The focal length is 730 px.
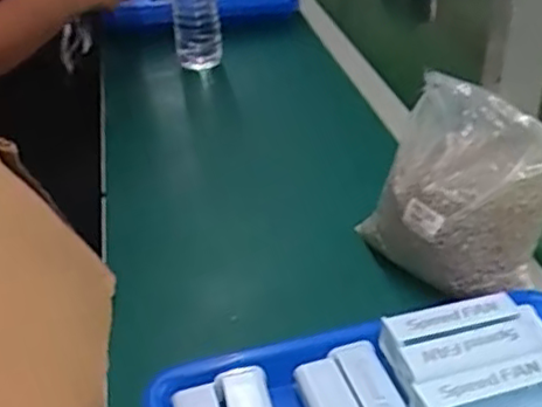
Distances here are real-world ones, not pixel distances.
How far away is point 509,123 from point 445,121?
53 millimetres

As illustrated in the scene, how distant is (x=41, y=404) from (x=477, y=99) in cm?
51.0

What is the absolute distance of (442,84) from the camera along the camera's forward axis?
25.19 inches

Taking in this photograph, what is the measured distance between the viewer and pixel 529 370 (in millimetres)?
484

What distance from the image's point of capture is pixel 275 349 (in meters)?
0.541

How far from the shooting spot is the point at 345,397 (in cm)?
54.3

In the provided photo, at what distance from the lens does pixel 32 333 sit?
2.286 ft

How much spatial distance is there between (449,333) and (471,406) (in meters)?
0.060

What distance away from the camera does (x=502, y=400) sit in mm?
473

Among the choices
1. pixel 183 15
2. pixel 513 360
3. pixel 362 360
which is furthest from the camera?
pixel 183 15

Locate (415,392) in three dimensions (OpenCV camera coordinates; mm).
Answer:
(95, 124, 478)

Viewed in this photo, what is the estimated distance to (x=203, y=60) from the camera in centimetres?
115.2

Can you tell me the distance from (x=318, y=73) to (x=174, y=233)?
13.43 inches

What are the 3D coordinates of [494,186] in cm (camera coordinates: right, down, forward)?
(18.0, -1.4, 58.2)

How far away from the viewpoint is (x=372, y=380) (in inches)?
21.50

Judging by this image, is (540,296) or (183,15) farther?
(183,15)

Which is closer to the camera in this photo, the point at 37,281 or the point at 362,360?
the point at 362,360

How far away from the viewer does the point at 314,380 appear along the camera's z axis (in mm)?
539

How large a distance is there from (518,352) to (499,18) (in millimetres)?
280

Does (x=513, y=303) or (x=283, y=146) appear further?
(x=283, y=146)

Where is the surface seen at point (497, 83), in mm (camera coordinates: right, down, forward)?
(194, -103, 622)

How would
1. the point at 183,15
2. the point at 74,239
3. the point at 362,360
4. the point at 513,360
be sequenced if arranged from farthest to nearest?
the point at 183,15 → the point at 74,239 → the point at 362,360 → the point at 513,360

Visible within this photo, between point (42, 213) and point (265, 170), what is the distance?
621 millimetres
